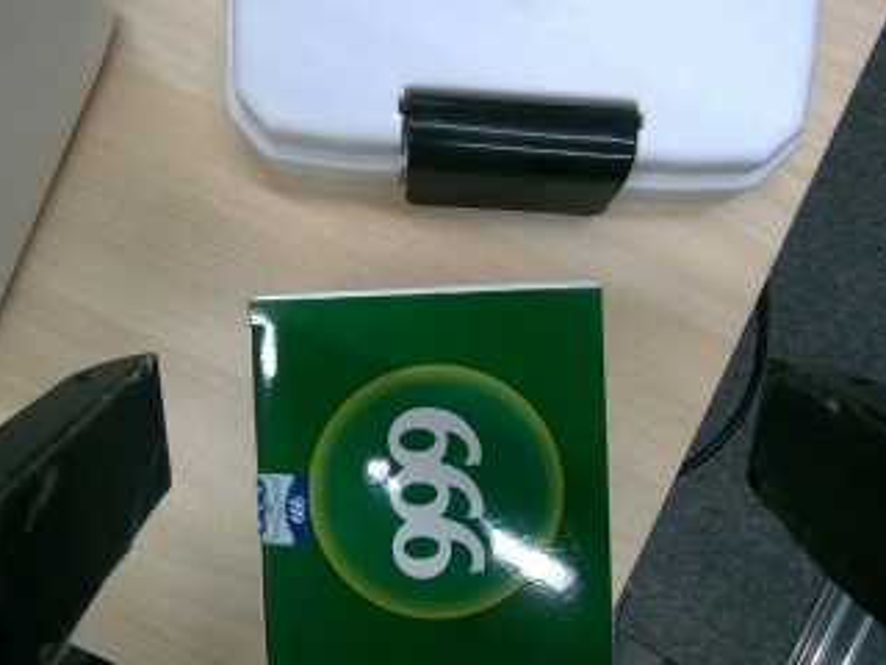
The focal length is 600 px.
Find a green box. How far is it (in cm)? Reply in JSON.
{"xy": [433, 389], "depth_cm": 12.7}
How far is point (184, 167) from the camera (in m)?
0.202
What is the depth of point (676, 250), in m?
0.203
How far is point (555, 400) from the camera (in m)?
0.128
